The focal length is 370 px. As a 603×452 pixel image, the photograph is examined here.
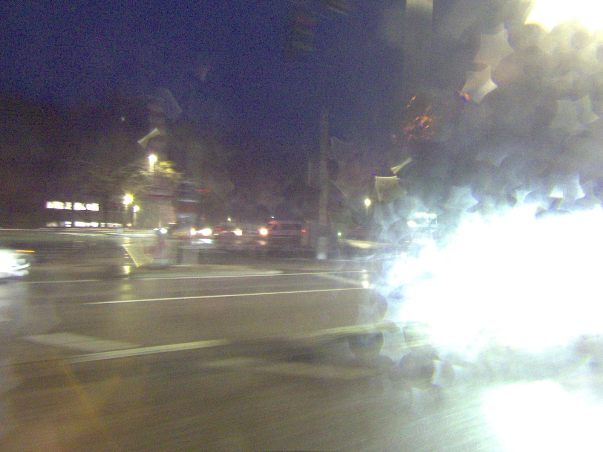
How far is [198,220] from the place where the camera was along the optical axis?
12349mm

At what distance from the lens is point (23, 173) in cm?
4142

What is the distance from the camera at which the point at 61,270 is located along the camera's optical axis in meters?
11.0

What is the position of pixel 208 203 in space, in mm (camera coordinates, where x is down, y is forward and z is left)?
(-714, 12435, 3120)

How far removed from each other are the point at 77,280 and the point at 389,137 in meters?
8.45

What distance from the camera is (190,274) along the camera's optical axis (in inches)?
449

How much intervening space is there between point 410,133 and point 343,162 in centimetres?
1492

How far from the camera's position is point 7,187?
1616 inches

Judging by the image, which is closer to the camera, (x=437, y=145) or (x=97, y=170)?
(x=437, y=145)

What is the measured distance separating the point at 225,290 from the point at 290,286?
5.23ft

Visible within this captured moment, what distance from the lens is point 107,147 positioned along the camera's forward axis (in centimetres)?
4521

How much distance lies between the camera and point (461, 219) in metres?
43.6

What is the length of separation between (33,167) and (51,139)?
551 centimetres

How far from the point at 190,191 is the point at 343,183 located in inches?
382

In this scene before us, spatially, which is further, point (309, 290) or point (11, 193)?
point (11, 193)

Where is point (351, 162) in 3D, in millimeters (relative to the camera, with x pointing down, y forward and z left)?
(-3244, 19823, -2642)

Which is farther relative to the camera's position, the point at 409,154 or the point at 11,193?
the point at 11,193

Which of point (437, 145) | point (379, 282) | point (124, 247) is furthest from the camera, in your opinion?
point (124, 247)

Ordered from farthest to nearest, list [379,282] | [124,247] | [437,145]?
[124,247] > [379,282] > [437,145]

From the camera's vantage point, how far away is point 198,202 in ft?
40.8

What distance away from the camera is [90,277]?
32.1 feet

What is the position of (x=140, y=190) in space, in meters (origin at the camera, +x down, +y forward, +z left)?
(-1.12, 12.03, 5.22)

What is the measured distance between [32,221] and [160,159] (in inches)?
1507
